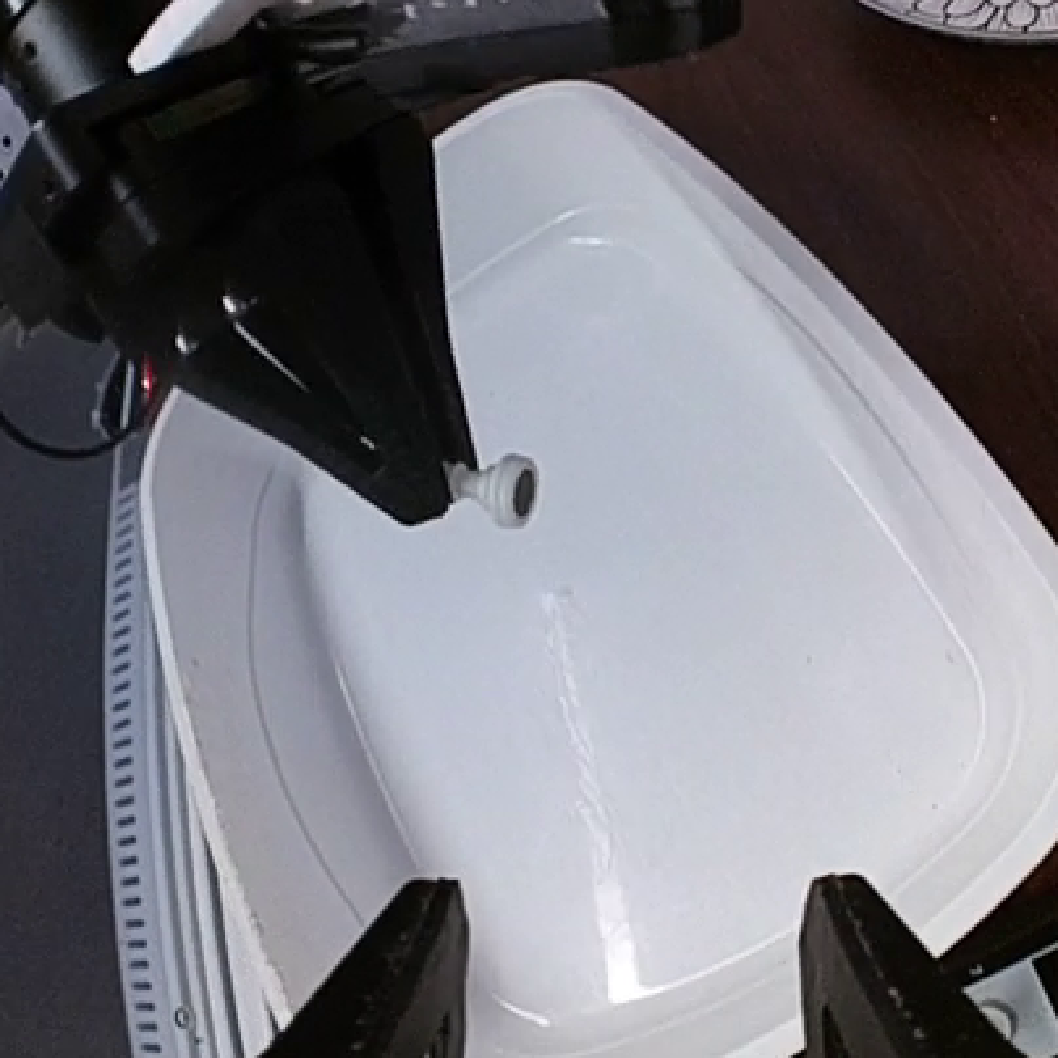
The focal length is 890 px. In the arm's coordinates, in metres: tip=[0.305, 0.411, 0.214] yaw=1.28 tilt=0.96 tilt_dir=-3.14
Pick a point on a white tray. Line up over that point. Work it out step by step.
White tray: pixel (779, 650)
Going straight down, the gripper lands at: (876, 890)
Offset right in the picture ≈ -0.026 m
Offset up in the picture ≈ 0.085 m
Picture right, in the arm's axes = (cos(yaw), sin(yaw)) = (cos(1.28), sin(1.28)) = (0.287, 0.958)
Picture up, in the arm's axes = (-sin(yaw), cos(yaw)) = (-0.958, 0.287)
Move = offset right · picture right + offset up · picture up = -0.026 · (0.287, 0.958) + 0.085 · (-0.958, 0.287) = (-0.089, -0.001) m
Target = tip + move = (0.305, 0.411) + (-0.089, -0.001) = (0.216, 0.410) m
Distance to move = √((-0.089)² + (-0.001)²) = 0.089 m
Lined up to begin with (within 0.02 m)? 0.089 ≥ 0.02, so no
